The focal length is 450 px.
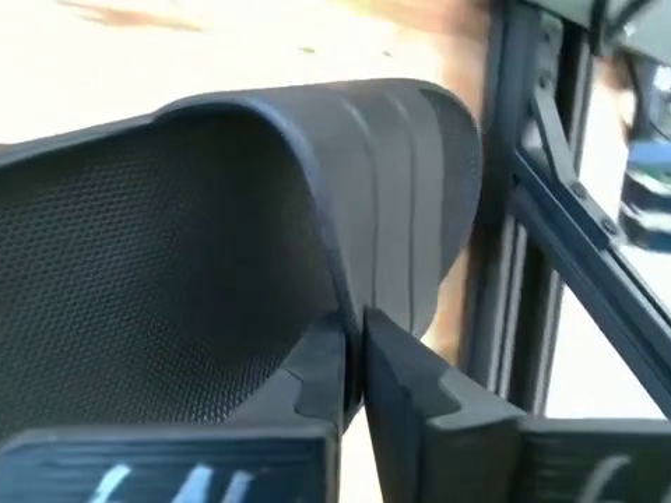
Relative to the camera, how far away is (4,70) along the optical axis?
0.104m

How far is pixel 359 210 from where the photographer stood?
4.44 inches

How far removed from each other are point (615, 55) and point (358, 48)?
0.225 metres

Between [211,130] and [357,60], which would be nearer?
[211,130]

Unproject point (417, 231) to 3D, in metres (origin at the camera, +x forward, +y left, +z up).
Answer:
(0.148, -0.026, 0.006)

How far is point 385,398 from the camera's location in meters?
0.077

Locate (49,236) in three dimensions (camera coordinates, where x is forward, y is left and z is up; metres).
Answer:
(0.099, 0.065, 0.003)

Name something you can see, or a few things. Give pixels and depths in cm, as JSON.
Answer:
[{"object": "black slide", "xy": [136, 280], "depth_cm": 11.1}]

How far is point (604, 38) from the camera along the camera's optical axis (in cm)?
23.9

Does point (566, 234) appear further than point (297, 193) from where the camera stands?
Yes

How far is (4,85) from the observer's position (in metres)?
0.104

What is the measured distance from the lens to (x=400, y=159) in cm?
13.4

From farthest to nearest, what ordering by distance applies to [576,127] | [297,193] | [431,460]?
[576,127] → [297,193] → [431,460]

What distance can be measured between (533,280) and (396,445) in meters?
0.210

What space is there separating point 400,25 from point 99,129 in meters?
0.127

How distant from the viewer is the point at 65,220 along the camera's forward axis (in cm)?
10.0

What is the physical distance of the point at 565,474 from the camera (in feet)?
0.120

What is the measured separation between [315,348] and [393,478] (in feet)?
0.081
